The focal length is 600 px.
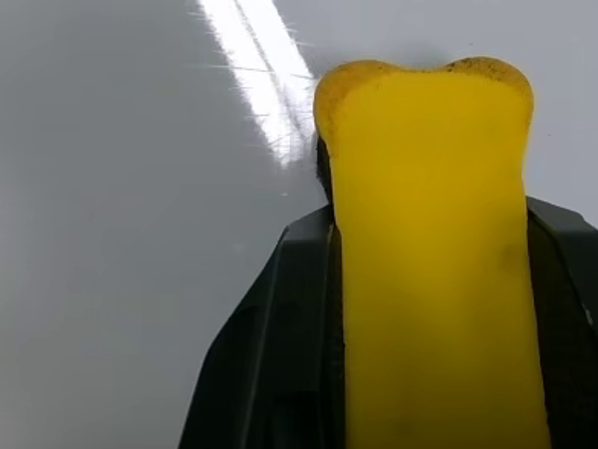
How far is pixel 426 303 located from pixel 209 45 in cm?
6.5

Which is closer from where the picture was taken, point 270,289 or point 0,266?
point 270,289

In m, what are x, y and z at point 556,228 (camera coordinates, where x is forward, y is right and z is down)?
(0.079, 0.035, 0.001)

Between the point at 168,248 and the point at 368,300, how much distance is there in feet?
0.144

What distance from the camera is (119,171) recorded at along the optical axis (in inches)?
4.40

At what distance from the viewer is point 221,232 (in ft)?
0.365

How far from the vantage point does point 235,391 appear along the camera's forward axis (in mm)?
65

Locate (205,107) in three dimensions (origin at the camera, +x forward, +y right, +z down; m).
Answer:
(0.113, -0.017, -0.022)

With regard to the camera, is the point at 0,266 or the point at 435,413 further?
the point at 0,266

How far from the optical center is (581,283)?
69 millimetres

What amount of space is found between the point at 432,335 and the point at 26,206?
0.244ft

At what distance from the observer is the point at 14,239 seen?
11.0cm

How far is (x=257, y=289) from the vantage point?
0.076 metres

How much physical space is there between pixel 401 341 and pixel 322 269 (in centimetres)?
1.5

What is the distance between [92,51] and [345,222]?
0.203 feet

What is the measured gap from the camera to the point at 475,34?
11.5 centimetres

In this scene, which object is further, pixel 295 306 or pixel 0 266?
pixel 0 266

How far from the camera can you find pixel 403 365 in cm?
7.9

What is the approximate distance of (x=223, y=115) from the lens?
4.45 inches

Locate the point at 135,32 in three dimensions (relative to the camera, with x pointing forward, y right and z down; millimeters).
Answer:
(114, -31, -36)

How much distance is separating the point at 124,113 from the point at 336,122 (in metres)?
0.044
